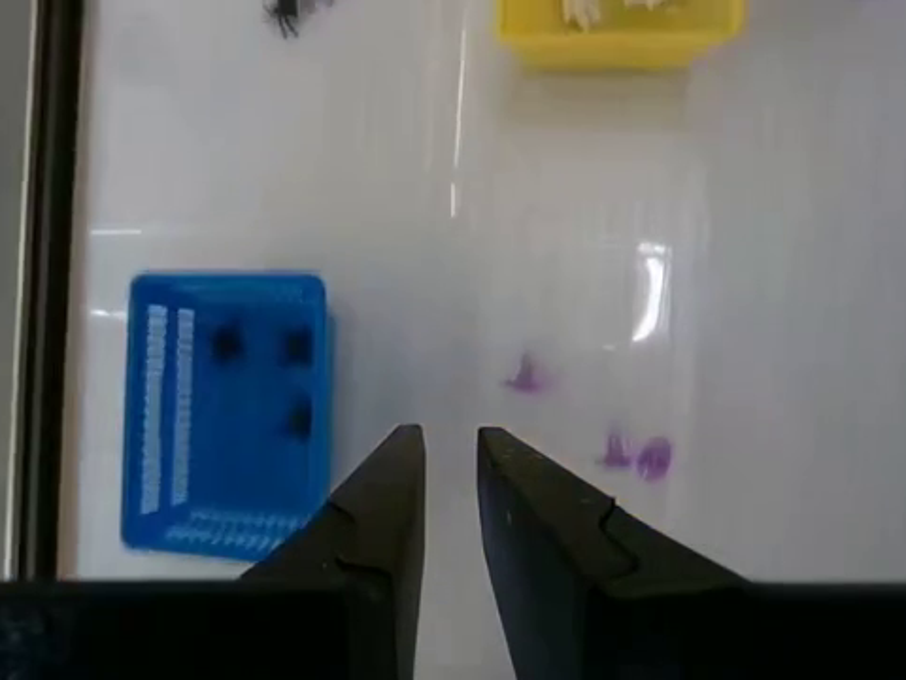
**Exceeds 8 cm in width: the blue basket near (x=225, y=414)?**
Yes

